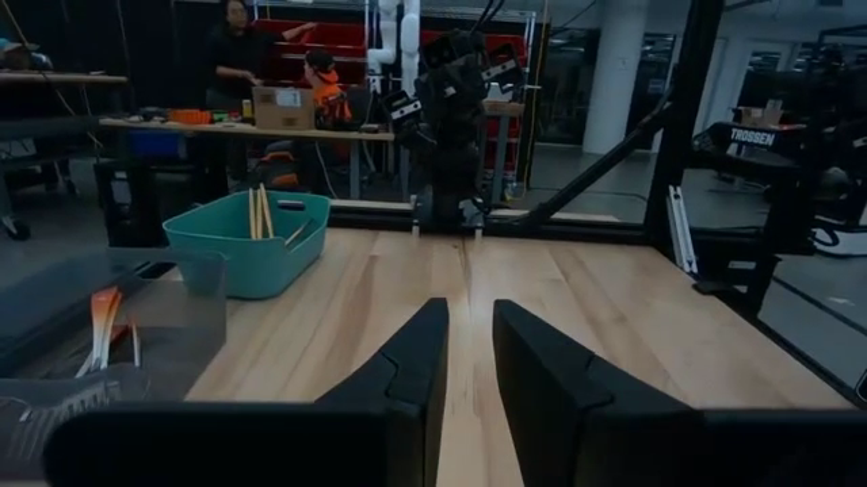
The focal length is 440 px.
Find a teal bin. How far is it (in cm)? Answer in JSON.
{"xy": [266, 264], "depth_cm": 48.3}
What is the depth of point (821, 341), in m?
2.19
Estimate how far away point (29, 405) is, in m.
0.25
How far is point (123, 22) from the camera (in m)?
3.75
